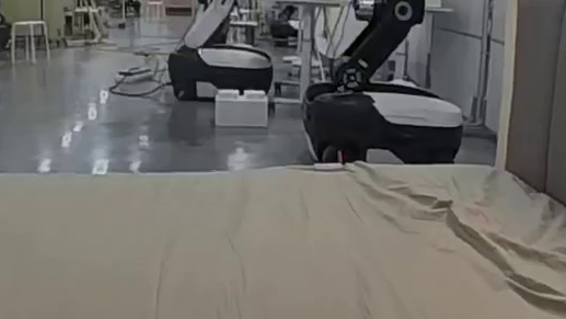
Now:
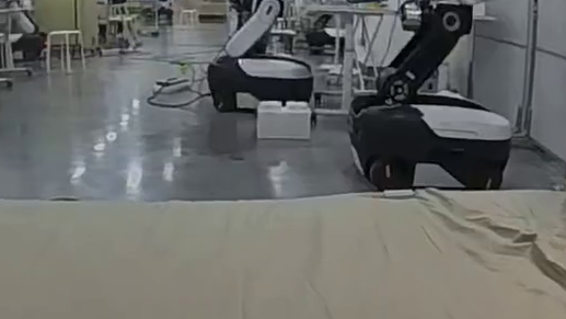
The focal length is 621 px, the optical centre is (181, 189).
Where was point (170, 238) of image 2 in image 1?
[103, 205]
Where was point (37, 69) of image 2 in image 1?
[2, 59]
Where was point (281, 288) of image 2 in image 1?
[200, 245]
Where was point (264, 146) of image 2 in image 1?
[222, 133]
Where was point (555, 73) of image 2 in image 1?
[509, 64]
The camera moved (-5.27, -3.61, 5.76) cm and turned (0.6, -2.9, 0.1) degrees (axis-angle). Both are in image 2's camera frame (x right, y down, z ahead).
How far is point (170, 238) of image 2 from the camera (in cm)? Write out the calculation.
In image 1: (103, 205)
Lens distortion: small
With the camera's turn undone = (103, 205) rotated by (-0.6, 2.9, -0.1) degrees = (135, 212)
Disparity in x = 135 - 170 = -35 px
Pixels from centre = 135 - 181 = -46 px
Depth = (focal length * move right - pixels from centre * move ahead) / disparity = (621 * (-5.27) - (-46) * 5.76) / (-35) = (-3272.67 - (-264.96)) / (-35) = -3007.71 / (-35) = 85.9 cm
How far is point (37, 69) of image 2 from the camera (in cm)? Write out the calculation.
In image 1: (2, 59)
Lens distortion: too large to triangulate
Depth ≈ 602.5 cm
